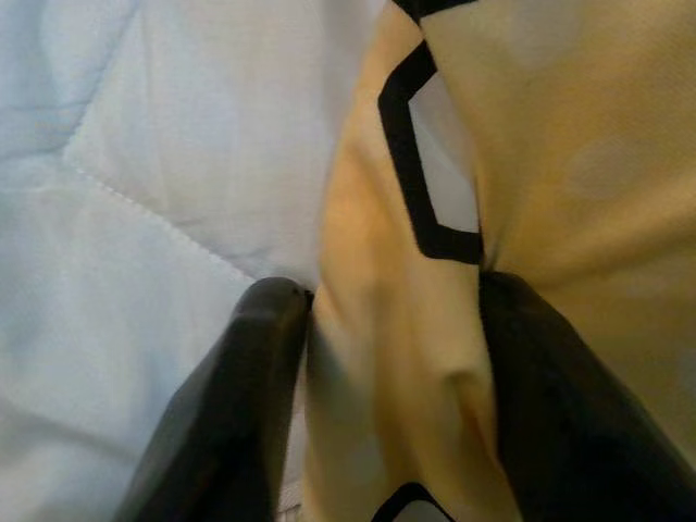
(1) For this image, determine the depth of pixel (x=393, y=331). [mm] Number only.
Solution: 84
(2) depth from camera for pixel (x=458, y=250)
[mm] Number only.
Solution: 82
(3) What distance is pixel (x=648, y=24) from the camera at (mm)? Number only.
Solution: 69
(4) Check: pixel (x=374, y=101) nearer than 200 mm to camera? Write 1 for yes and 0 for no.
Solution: 1
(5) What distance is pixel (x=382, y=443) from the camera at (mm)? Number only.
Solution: 91
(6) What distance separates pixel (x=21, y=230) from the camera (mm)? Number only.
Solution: 101
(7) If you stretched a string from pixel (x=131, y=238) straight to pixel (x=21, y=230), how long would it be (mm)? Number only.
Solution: 27
